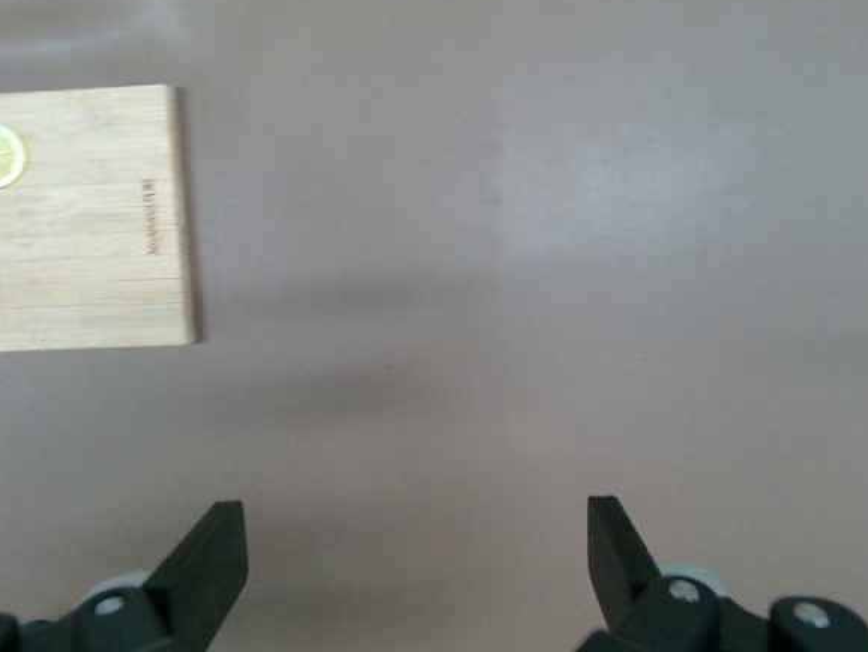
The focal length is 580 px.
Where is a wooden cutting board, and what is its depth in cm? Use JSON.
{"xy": [83, 238], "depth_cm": 53.4}
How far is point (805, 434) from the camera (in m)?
0.533
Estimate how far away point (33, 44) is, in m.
0.541
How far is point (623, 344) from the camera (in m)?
0.535
